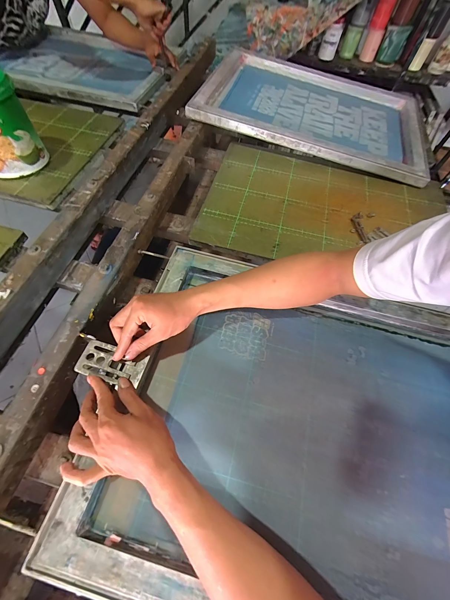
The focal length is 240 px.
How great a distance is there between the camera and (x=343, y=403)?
380 mm

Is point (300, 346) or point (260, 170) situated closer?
point (300, 346)

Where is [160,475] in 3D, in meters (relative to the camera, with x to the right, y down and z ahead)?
(-0.070, 0.190, 0.259)

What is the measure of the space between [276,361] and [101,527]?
32.1cm

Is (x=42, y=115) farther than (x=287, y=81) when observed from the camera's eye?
No

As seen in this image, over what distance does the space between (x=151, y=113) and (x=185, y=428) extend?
81.5 cm

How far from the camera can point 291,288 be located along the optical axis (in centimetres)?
38.7

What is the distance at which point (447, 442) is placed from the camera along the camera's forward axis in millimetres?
360

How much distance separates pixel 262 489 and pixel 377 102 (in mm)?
1156

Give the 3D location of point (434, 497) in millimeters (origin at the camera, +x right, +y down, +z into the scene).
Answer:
(290, 273, 331)

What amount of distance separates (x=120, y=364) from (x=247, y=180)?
541 millimetres

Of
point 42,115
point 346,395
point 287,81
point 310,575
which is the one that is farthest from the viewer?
point 287,81

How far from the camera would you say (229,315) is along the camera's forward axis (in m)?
0.444

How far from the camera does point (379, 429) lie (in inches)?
14.38

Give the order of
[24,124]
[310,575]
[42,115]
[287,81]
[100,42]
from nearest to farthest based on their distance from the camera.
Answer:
[310,575], [24,124], [42,115], [287,81], [100,42]

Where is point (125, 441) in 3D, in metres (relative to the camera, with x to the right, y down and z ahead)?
(-0.115, 0.164, 0.277)

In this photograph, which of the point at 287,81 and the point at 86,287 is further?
the point at 287,81

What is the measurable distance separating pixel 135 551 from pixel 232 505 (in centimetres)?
12.2

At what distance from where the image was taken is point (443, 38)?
1.288 metres

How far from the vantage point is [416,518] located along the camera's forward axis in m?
0.318

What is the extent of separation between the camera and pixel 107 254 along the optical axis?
448mm

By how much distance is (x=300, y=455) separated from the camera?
34.9 centimetres

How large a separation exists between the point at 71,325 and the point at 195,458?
0.277 m
